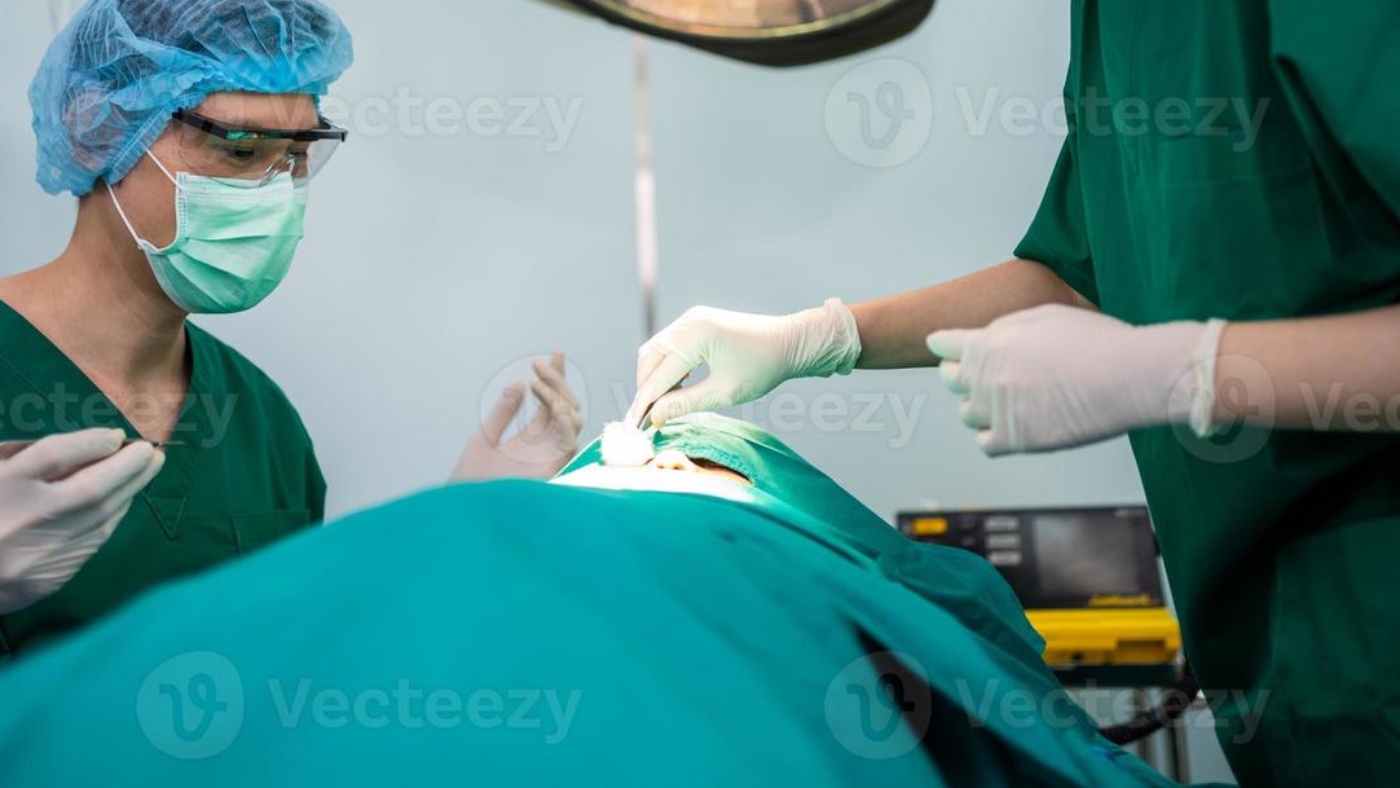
Query: Let me know the depth of the safety glasses at x=254, y=150.
Result: 1.78 m
Query: What depth does the camera see the blue hair net cap at x=171, y=62 at?
Result: 1.73 m
Query: Compute the depth of the yellow medical device at x=1071, y=577 in camera coordinates.
Result: 2.18 m
Query: So how far away from us is the white latex glove at x=1077, y=378 in this picture?
Result: 1.29 m
Query: Between the blue hair net cap at x=171, y=62 and point x=840, y=205, what's the distance?
Result: 1.01 m
Query: Out of point x=840, y=205 and point x=1193, y=262, which is closer in?
Result: point x=1193, y=262
Query: What's the depth to point x=1257, y=74?
Result: 1.32 m
Query: What's the depth to point x=254, y=60?
Result: 1.75 m
